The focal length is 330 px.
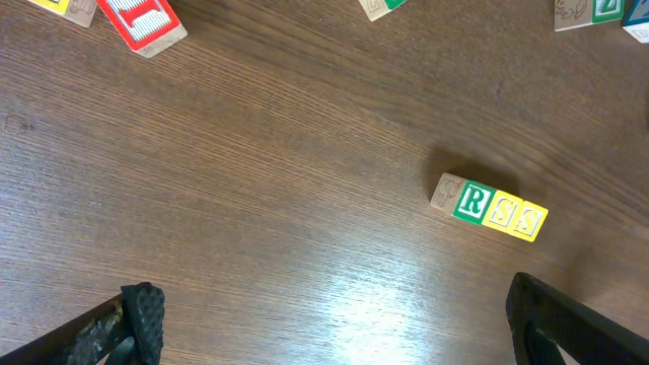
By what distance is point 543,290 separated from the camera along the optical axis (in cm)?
8.1

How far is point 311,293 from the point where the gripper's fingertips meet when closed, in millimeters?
185

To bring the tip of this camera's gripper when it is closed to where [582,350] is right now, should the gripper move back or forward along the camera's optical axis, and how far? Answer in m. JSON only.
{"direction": "back", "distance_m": 0.029}

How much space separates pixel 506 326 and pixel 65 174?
16.08 inches

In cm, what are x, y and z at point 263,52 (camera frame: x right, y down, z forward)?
(-4.1, -8.7, 21.8)

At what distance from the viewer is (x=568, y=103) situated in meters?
0.293

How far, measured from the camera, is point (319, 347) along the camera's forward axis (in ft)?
0.939

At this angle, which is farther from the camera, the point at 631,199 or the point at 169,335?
the point at 631,199

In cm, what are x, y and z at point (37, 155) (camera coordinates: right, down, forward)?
(-17.5, -1.7, 19.8)

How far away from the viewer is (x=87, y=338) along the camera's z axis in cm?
6.8

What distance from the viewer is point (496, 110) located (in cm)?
27.5

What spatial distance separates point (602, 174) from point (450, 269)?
0.606 feet

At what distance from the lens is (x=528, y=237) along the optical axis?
0.908 ft

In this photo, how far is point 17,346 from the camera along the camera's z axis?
22.2cm

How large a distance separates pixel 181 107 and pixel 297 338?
0.670ft

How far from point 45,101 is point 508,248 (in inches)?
14.99

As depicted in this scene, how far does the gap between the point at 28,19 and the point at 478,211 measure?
0.315 m

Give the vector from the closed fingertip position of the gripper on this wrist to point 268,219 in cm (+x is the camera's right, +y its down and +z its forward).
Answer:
(-4.1, -0.7, 15.1)

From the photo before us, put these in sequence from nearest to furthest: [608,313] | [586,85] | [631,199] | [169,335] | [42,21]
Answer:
[42,21] < [169,335] < [586,85] < [631,199] < [608,313]

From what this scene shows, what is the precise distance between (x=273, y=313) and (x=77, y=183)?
16.7cm

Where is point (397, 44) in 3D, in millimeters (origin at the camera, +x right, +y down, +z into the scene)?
(53, -102, 240)

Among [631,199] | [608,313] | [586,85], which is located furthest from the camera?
[608,313]

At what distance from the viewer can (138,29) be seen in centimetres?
17.1

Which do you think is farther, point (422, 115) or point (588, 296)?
point (588, 296)

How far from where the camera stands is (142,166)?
215 millimetres

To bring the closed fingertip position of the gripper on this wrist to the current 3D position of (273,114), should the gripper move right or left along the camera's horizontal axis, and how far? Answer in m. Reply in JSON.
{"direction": "left", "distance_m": 0.035}
